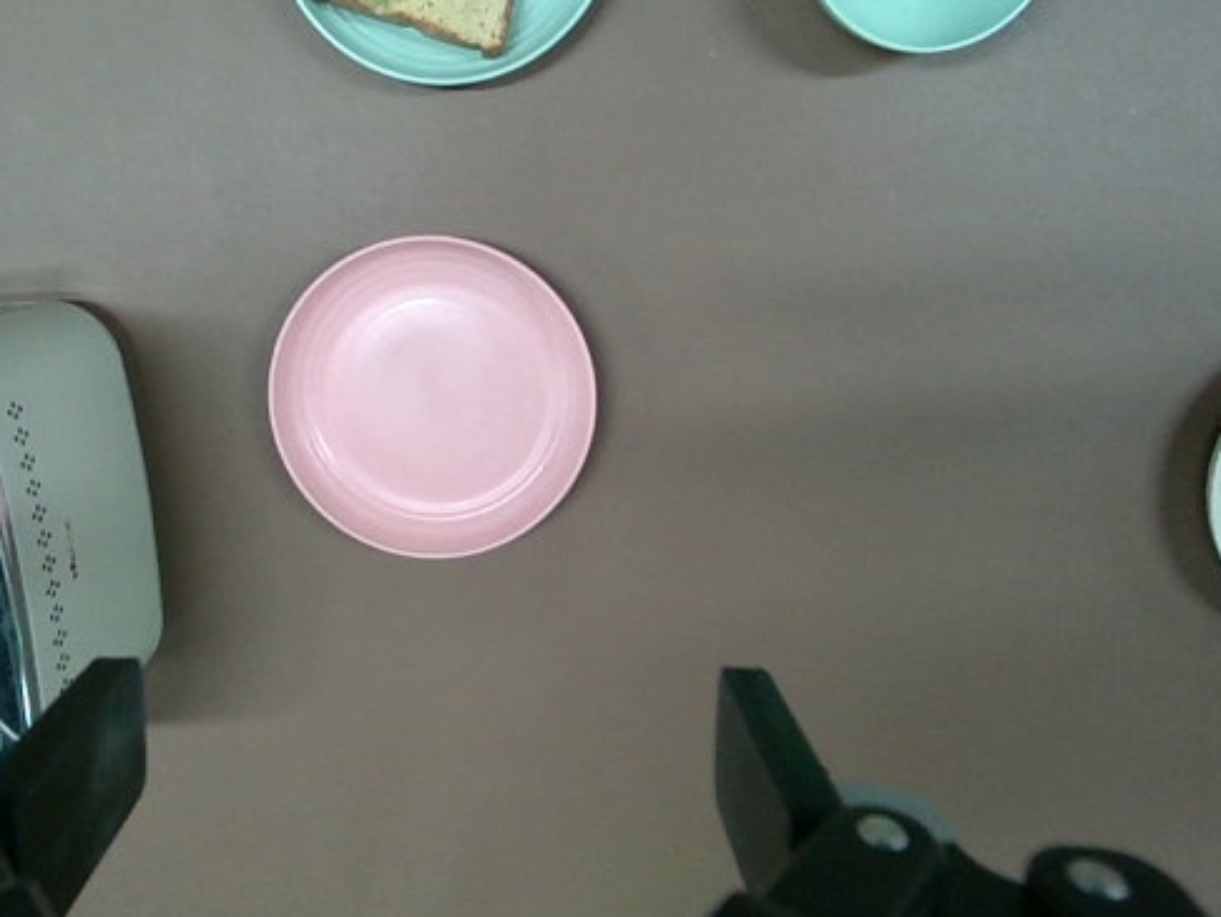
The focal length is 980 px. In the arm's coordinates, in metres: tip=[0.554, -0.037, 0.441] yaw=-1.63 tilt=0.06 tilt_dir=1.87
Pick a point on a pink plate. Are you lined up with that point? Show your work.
Pink plate: pixel (433, 395)
Spot straight below the gripper: (517, 375)
Error right in the picture ≈ -0.052 m
Error up in the picture ≈ -0.012 m
Picture right, in the arm's axes = (cos(yaw), sin(yaw)) = (cos(-1.63), sin(-1.63)) = (-0.059, -0.998)
Picture up, in the arm's axes = (-sin(yaw), cos(yaw)) = (0.998, -0.059)
Move = error right × picture right + error up × picture up = -0.052 × (-0.059, -0.998) + (-0.012) × (0.998, -0.059) = (-0.009, 0.053) m
Goal = tip + move = (0.554, -0.037) + (-0.009, 0.053) = (0.545, 0.016) m
Distance to move = √((-0.009)² + 0.053²) = 0.054 m
Lined up (within 0.02 m)? 0.054 ≥ 0.02, so no
